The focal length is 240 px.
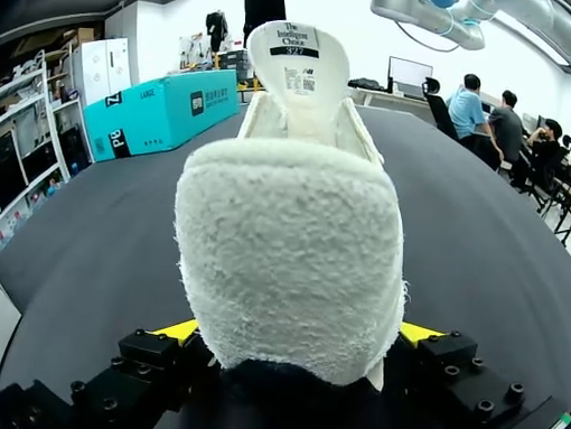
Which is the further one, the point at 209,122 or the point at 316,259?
the point at 209,122

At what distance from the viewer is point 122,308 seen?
0.442 ft

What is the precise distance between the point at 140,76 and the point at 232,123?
3.21 meters

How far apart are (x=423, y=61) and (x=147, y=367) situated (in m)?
3.54

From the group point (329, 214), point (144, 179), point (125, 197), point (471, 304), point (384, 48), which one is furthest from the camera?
point (384, 48)

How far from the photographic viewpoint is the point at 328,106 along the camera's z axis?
0.14 meters

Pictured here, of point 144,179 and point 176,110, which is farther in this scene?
point 176,110

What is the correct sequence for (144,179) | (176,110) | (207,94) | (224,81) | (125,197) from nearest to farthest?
(125,197) → (144,179) → (176,110) → (207,94) → (224,81)

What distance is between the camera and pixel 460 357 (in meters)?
0.05

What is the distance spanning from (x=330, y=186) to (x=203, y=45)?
3861mm

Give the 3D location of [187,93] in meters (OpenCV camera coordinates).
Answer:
(-0.217, -0.268, 0.441)

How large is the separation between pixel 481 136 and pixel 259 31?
2.29 meters

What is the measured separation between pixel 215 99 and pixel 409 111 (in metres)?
2.54

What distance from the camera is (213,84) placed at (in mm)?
546

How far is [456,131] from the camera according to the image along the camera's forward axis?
164.1 cm

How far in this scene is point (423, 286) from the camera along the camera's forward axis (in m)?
0.15

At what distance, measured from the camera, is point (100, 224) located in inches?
8.94

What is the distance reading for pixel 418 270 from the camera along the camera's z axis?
0.16 meters

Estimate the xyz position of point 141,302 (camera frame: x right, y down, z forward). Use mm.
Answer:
(-106, 62, 141)

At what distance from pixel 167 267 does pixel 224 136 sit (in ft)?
1.25

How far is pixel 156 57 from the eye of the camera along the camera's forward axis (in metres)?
2.52

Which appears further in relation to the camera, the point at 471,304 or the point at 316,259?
the point at 471,304

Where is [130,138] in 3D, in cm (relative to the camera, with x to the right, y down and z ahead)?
(-34.2, -17.4, 42.2)
